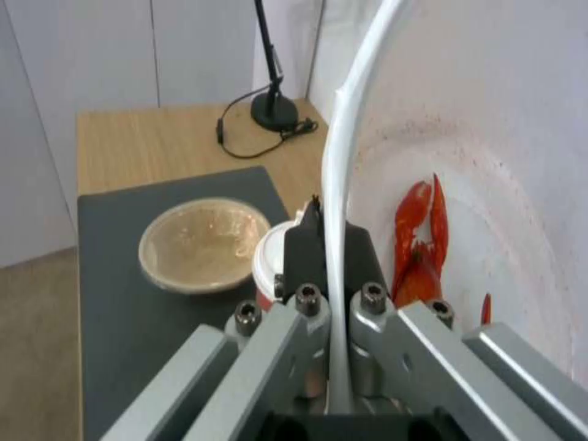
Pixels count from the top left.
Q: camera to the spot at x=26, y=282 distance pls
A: Around 123.7cm
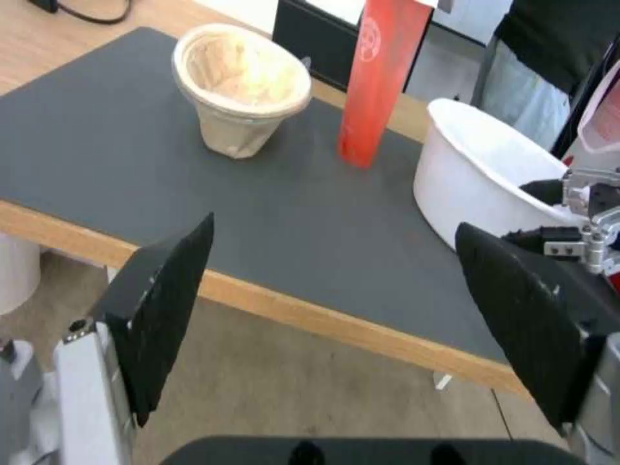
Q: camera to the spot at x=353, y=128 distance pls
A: Around 42.6cm
